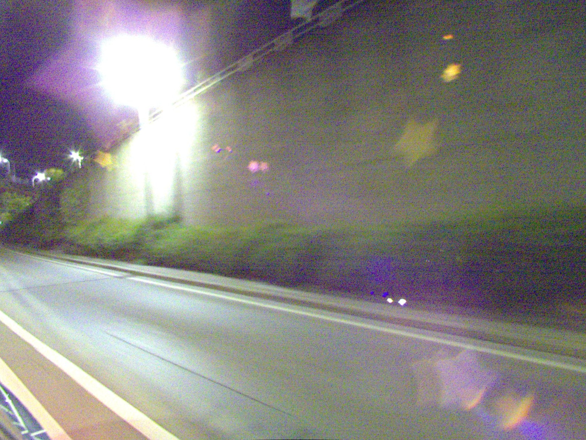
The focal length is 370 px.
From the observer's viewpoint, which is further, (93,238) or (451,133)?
(93,238)

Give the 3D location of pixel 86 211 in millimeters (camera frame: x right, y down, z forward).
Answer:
(-10872, -417, 19465)

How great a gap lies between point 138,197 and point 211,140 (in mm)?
5551

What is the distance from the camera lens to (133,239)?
12.4 metres

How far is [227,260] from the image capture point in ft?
29.9

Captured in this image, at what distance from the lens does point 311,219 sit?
7.33 meters

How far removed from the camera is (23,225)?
26786 millimetres

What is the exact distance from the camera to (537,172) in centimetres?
556

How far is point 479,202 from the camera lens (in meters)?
5.66

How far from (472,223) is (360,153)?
306 centimetres

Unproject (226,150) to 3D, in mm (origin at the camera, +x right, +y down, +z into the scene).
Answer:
(-1956, -1995, 10761)

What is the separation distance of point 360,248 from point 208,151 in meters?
6.83

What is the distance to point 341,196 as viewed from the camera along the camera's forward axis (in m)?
8.03

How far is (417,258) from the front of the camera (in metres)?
5.56

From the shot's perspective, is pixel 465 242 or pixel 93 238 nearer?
pixel 465 242

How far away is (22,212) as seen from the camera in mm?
30683

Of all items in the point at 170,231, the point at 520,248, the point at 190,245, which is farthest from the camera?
the point at 170,231

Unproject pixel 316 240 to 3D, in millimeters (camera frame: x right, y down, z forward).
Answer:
(466, 383, 7074)

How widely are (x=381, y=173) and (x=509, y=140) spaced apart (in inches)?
91.1

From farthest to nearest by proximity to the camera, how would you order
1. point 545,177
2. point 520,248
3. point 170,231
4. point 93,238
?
point 93,238, point 170,231, point 545,177, point 520,248

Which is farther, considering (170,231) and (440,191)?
(170,231)

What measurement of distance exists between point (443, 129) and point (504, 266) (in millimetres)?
2713

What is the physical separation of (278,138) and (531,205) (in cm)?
588
